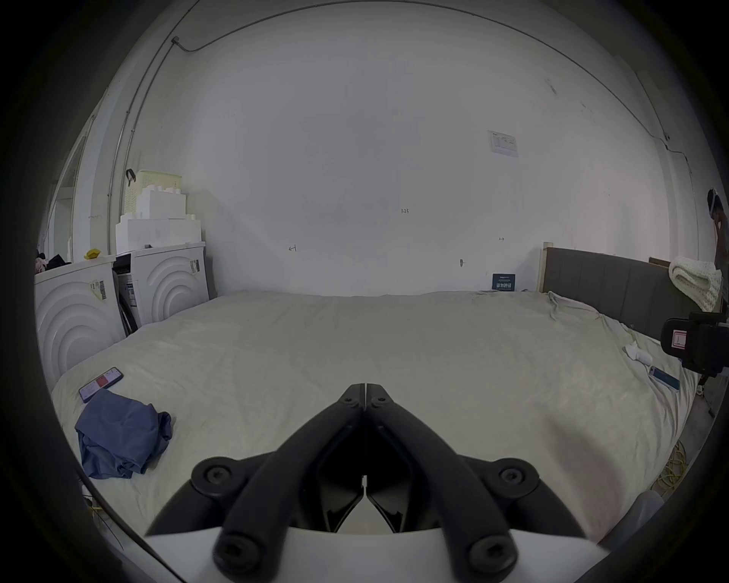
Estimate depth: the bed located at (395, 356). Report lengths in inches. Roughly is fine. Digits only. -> 20
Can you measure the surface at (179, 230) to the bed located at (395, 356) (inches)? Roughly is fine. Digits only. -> 52
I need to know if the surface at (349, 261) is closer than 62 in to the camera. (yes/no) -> yes
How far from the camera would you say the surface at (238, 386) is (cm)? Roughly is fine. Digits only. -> 38
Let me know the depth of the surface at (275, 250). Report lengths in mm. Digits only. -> 1193
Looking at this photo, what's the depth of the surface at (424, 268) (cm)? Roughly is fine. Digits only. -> 117
